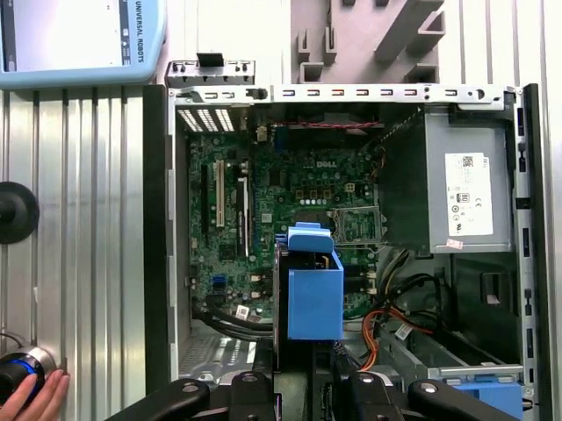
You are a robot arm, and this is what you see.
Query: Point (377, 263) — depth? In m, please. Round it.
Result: 0.47
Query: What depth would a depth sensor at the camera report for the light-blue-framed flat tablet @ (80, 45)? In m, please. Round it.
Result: 0.45
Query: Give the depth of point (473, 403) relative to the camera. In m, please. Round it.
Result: 0.10
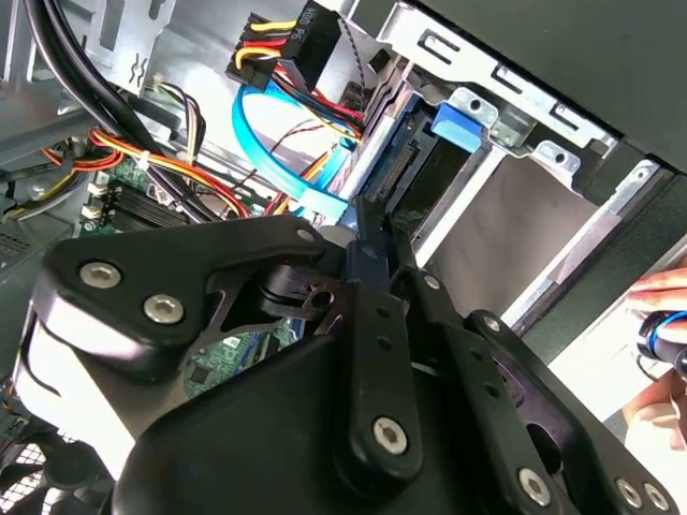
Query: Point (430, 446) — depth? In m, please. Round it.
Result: 0.07
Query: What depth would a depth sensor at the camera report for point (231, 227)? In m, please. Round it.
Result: 0.10
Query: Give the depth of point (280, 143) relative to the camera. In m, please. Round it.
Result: 0.31
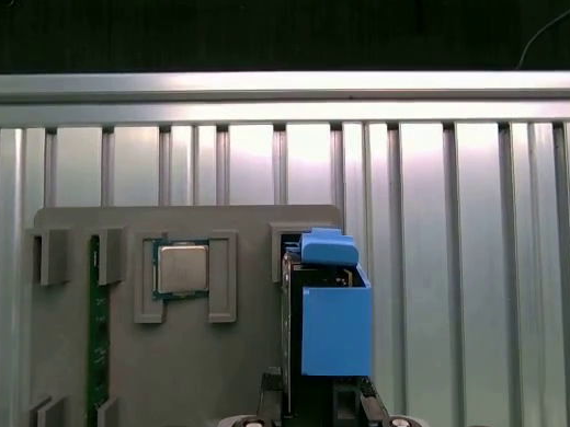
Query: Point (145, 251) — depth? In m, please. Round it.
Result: 0.28
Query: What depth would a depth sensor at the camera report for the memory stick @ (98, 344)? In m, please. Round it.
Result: 0.27
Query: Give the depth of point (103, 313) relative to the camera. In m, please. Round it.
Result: 0.28
